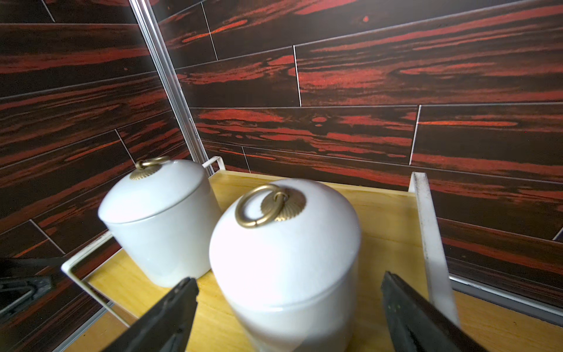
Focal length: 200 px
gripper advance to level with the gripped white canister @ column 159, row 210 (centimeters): 4.4
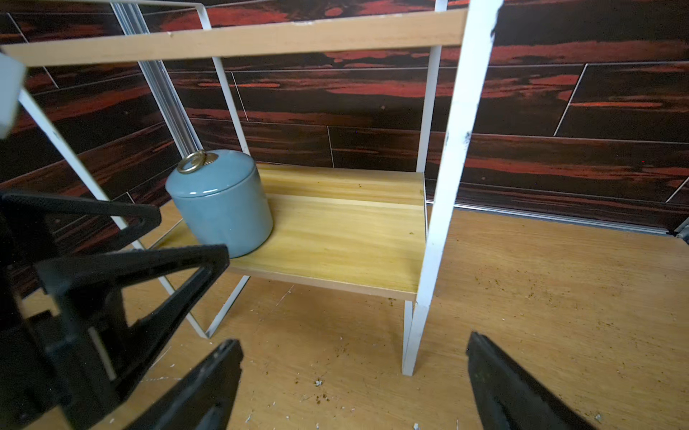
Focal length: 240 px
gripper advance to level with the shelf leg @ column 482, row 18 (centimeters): 5.5
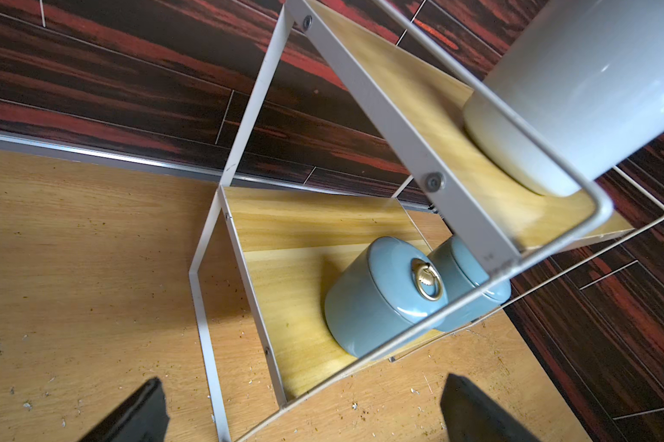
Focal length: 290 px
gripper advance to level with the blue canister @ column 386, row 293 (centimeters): 9.8
